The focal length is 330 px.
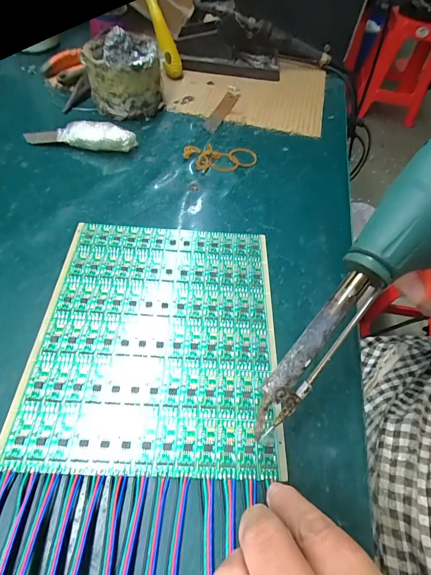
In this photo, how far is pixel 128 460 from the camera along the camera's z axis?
191mm

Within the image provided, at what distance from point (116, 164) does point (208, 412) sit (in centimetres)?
27.7

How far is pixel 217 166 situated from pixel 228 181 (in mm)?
28

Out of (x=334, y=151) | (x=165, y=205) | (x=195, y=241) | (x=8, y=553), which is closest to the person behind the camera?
(x=8, y=553)

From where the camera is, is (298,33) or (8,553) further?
(298,33)

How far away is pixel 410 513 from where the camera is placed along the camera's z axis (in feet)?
0.642

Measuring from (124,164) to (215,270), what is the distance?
174 mm

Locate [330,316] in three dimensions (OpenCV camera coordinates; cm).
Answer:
(6.1, 1.6, 17.8)

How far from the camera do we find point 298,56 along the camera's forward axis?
1.707 ft

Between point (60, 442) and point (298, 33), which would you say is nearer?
point (60, 442)

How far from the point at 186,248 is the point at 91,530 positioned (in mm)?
200

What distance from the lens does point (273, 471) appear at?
19.2 centimetres

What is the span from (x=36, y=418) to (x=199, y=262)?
15.9cm

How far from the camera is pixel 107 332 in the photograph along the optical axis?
0.776 feet

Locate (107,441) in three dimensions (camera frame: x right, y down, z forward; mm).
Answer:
(-63, 90, 196)

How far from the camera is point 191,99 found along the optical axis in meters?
0.430

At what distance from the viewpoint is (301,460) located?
0.651 ft

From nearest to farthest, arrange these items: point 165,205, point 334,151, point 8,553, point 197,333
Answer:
point 8,553, point 197,333, point 165,205, point 334,151

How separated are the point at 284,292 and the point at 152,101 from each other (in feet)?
0.956

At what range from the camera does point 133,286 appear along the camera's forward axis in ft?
0.859

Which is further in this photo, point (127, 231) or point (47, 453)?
point (127, 231)

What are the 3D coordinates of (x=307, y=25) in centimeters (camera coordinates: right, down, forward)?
(13.5, -38.7, 49.3)

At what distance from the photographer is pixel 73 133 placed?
35.3cm
